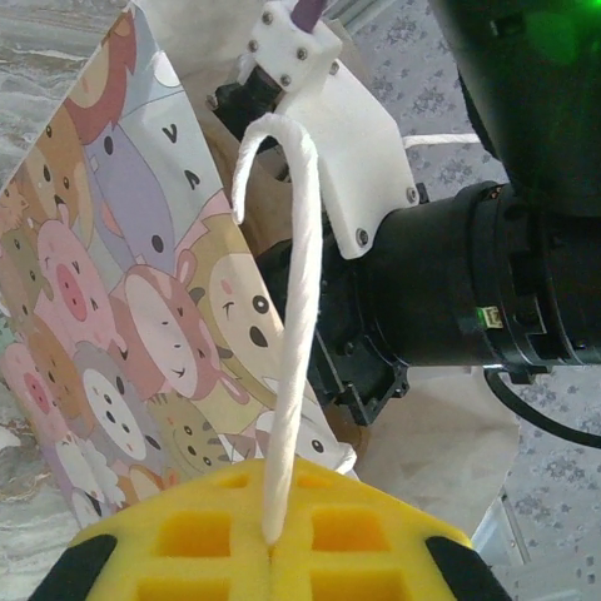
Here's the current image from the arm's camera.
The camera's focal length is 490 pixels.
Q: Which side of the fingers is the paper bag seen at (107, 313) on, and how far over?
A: Measured sideways from the fingers, the position of the paper bag seen at (107, 313) is 0.059 m left.
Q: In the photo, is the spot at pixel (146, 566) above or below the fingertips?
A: In the photo, the spot at pixel (146, 566) is below the fingertips.
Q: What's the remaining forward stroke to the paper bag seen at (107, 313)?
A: To be level with the paper bag seen at (107, 313), the gripper must still advance 0.091 m.
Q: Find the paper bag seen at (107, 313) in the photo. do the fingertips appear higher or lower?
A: The fingertips are lower in the photo.
